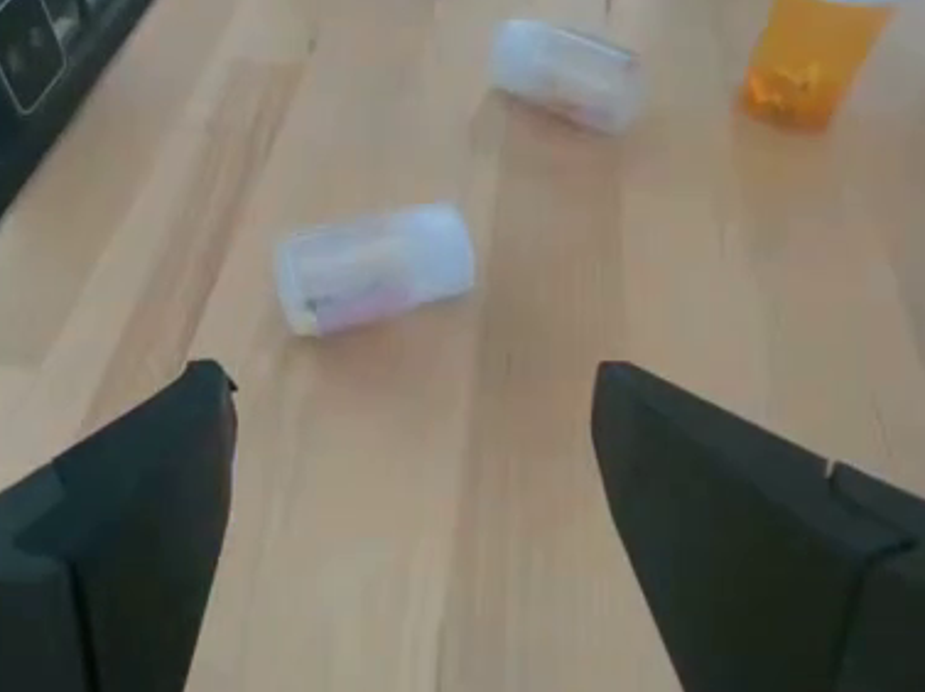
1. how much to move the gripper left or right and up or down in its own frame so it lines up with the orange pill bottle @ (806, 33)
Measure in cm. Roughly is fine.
16 right, 4 up
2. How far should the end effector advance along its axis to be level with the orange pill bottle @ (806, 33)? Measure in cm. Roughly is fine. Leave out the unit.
22
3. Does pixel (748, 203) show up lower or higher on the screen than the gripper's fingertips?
higher
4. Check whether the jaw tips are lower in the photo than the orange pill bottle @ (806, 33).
yes
